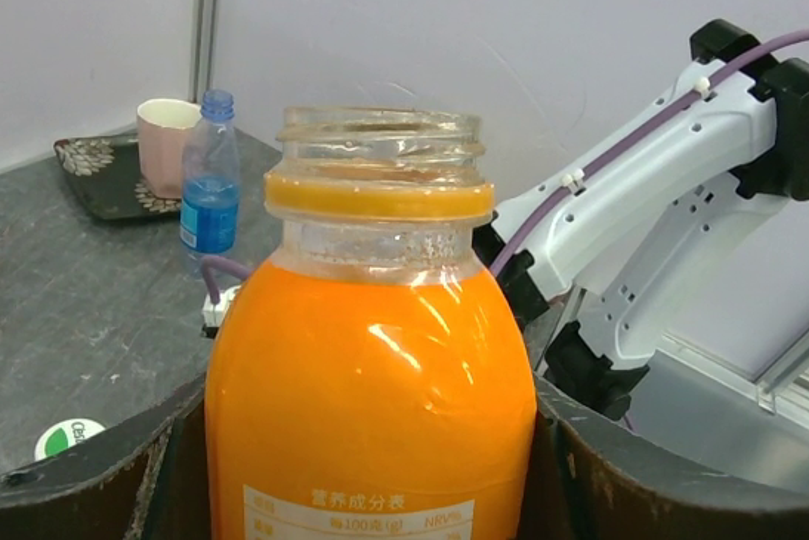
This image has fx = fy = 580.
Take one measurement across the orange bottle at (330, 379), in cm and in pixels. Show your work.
Real size ≈ 5.6 cm
Edge pixels: (207, 379), (531, 379)
Size in pixels = 531 − 207 = 324 px
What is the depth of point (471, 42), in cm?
78.8
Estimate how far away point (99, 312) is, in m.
0.614
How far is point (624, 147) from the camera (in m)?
0.384
